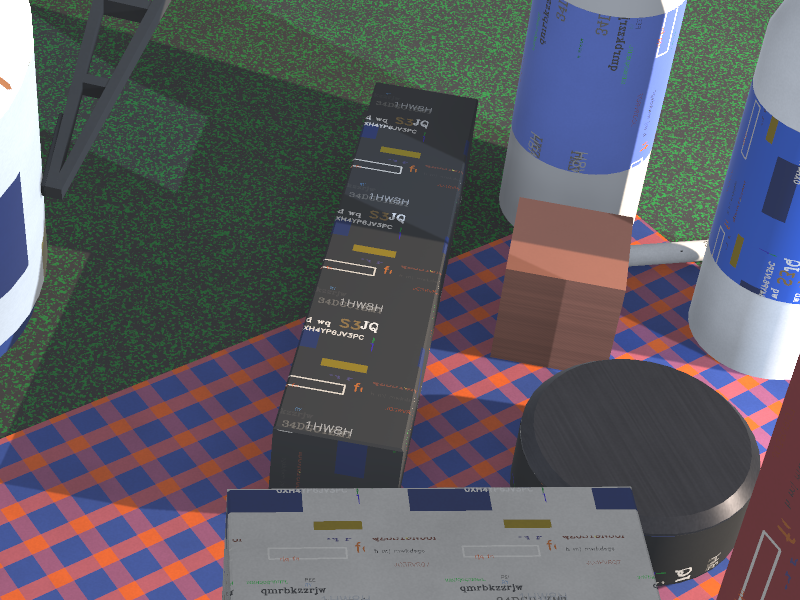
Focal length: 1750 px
Estimate the camera's range to the can at <648, 452>.
[a] 33.3 cm
[b] 60.5 cm
[c] 109.9 cm
[d] 18.3 cm
[b]
Estimate how far from the lens the block at <562, 285> is.
[a] 115.3 cm
[b] 65.6 cm
[b]
What's the depth of point <100, 334> in this frame?
[a] 8.3 cm
[b] 16.7 cm
[c] 33.5 cm
[d] 67.5 cm
[d]
